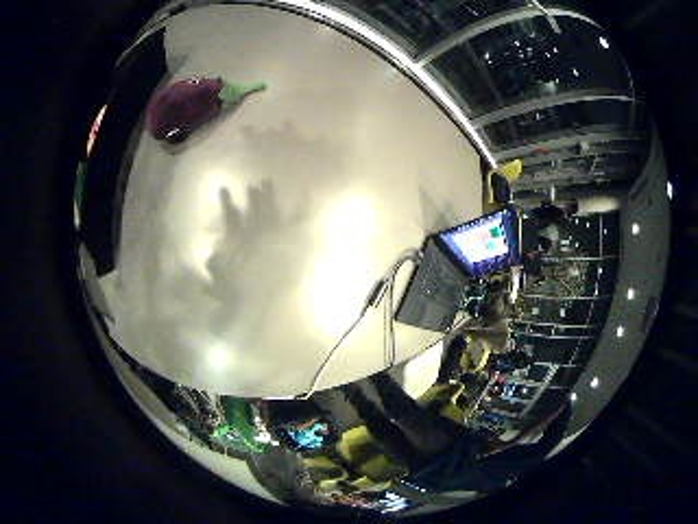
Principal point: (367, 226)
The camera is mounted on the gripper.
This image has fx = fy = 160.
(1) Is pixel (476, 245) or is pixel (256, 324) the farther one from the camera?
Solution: pixel (476, 245)
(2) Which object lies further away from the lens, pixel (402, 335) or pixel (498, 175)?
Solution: pixel (498, 175)
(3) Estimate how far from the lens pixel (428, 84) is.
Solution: 135.3 centimetres
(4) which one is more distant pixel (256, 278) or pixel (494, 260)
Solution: pixel (494, 260)
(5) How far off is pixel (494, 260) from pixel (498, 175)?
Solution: 170.0 centimetres
